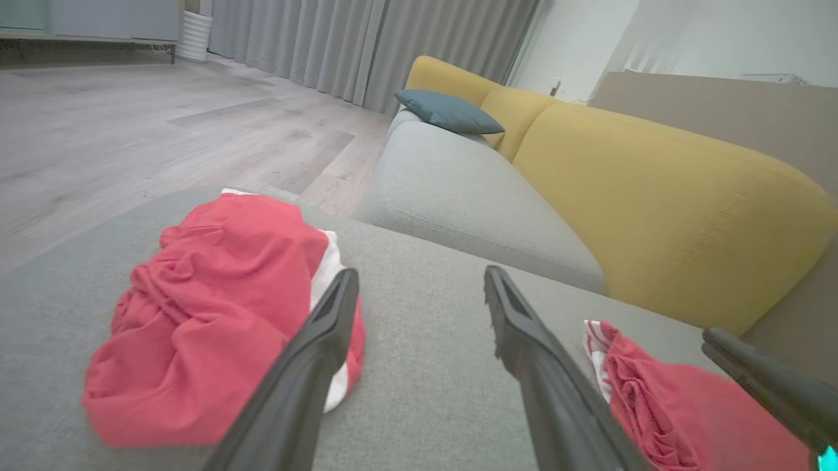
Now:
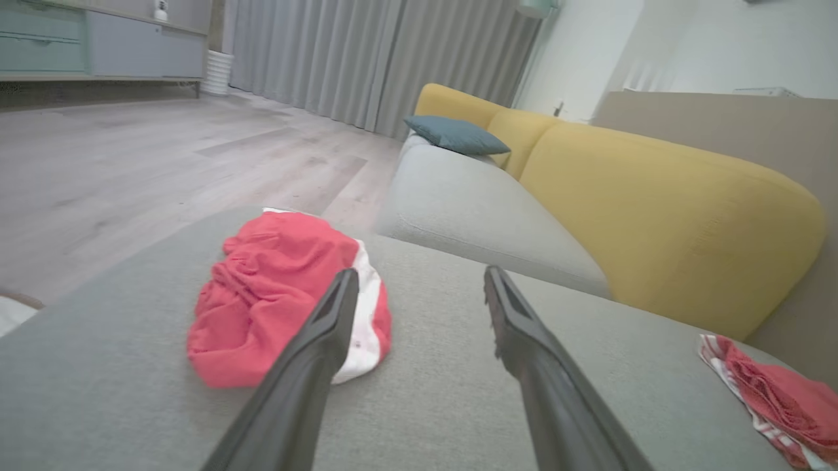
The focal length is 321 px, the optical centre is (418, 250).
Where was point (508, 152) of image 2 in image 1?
[502, 132]
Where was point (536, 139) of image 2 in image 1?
[532, 119]
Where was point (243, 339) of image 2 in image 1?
[162, 374]
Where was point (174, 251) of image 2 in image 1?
[103, 243]
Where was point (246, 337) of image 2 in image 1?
[165, 373]
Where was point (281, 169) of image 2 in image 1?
[262, 143]
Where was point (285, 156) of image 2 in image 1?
[266, 129]
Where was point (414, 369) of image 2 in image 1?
[391, 399]
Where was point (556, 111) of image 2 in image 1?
[553, 90]
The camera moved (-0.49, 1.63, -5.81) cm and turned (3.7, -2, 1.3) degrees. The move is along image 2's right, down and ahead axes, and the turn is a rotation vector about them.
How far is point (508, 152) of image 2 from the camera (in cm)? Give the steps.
Same point in image 1: (502, 132)
Lens distortion: small
Corrected for the turn = (502, 132) rotated by (-3.7, 2, -1.3) degrees = (510, 152)
Shift in x = 510 − 508 = 2 px, too small to triangulate
Estimated depth ≈ 186.1 cm
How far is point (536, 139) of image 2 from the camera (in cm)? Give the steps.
Same point in image 1: (532, 119)
Lens distortion: small
Corrected for the turn = (532, 119) rotated by (-3.7, 2, -1.3) degrees = (539, 138)
Shift in x = 539 − 536 = 3 px, too small to triangulate
Estimated depth ≈ 165.6 cm
